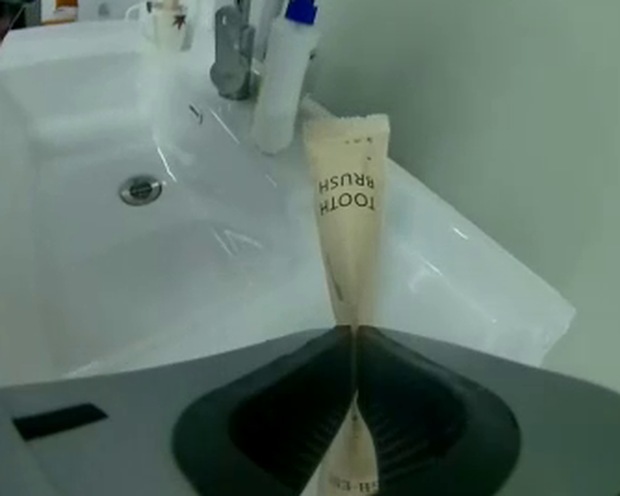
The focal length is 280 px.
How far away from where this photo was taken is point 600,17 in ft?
0.43

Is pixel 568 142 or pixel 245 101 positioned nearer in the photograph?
pixel 568 142

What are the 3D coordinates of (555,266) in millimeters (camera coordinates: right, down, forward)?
(323, 41, 293)

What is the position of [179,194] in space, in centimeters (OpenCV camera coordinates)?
(-20.2, -7.5, 41.6)

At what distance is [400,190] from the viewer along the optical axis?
0.942 feet

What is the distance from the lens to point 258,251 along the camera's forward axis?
1.082 ft

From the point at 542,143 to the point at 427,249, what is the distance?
0.669ft

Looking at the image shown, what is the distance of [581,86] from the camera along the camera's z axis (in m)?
0.18

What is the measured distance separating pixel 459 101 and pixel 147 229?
0.47 metres

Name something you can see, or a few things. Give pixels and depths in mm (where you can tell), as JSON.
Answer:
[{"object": "white sink counter", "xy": [461, 266], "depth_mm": 250}, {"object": "beige toothbrush packet", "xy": [349, 208]}]

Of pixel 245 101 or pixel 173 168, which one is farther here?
pixel 173 168

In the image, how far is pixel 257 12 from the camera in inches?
19.43

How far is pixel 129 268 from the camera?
341 mm

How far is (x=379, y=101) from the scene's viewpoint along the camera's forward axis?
1.344ft

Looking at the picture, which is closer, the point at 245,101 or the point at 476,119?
the point at 476,119

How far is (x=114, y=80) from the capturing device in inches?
18.14

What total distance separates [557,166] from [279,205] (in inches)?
13.16

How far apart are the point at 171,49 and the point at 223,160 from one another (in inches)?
14.58
